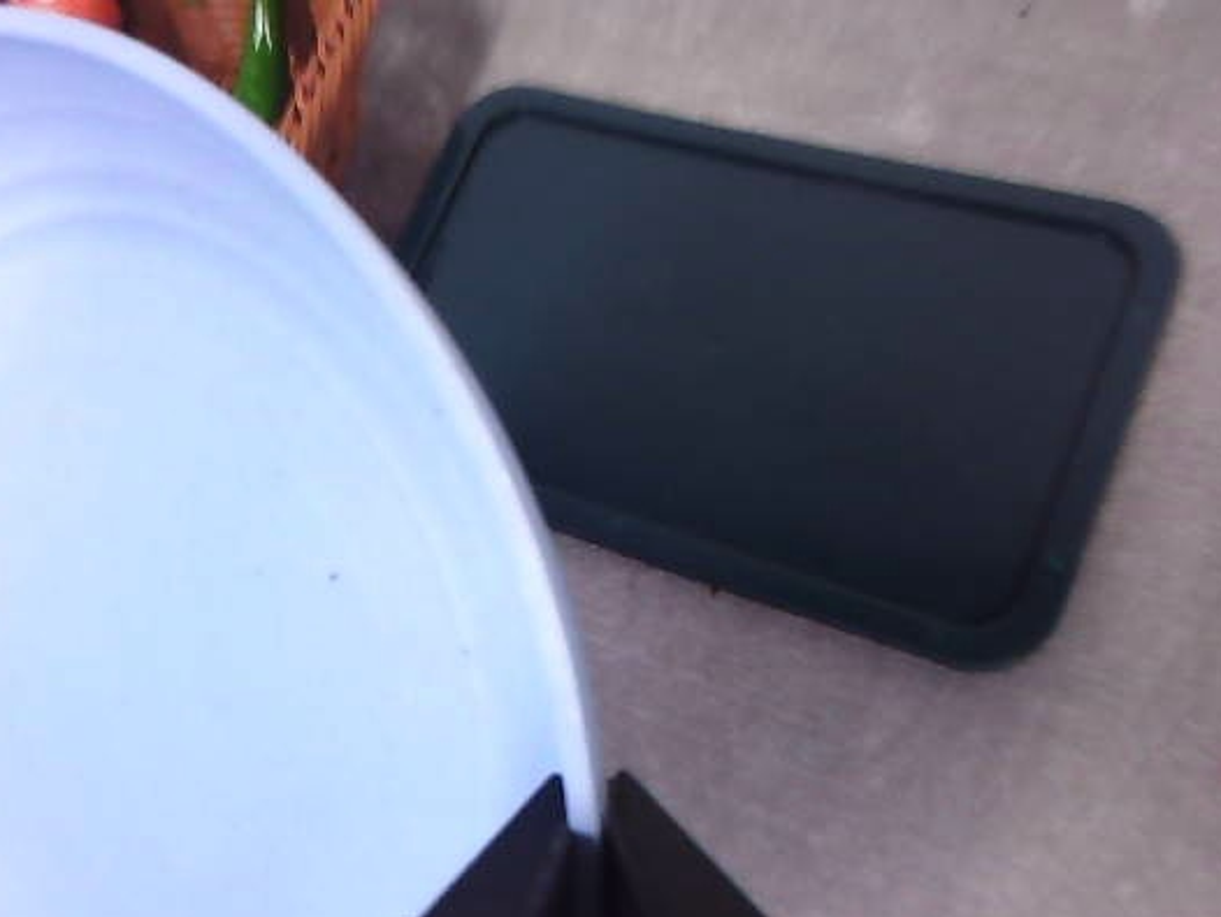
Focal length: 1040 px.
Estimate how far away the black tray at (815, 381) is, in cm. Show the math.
True size ≈ 26.9 cm
Edge pixels: (411, 225), (1111, 459)
Size in the image = √((1111 − 411)² + (459 − 225)²) = 738 px
Distance from the camera = focal length × true size ÷ size in the image = 1040 × 26.9 ÷ 738 = 37.9 cm
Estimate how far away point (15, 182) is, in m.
0.155
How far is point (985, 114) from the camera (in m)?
0.375
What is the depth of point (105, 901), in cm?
17.2
